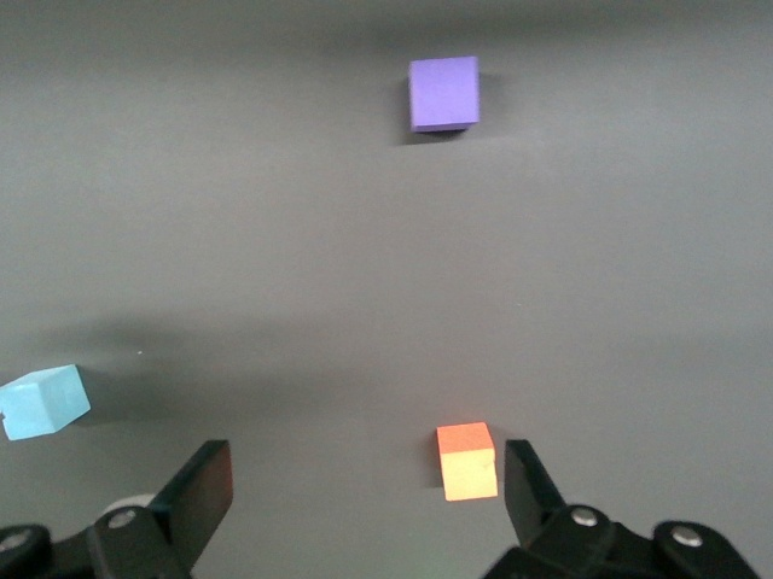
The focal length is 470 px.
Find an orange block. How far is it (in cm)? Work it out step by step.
Pixel: (466, 458)
Opposite edges: (463, 423), (472, 499)
Apparent span = √((472 − 463)² + (499 − 423)²) = 77 px
Physical span ≈ 8.7 cm
Distance from the camera = focal length × physical span ÷ apparent span = 470 × 8.7 ÷ 77 = 53.1 cm
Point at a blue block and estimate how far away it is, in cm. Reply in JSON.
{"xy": [46, 402], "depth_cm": 52.9}
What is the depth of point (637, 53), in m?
0.496
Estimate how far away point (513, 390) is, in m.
0.580
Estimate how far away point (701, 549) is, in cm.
9.1
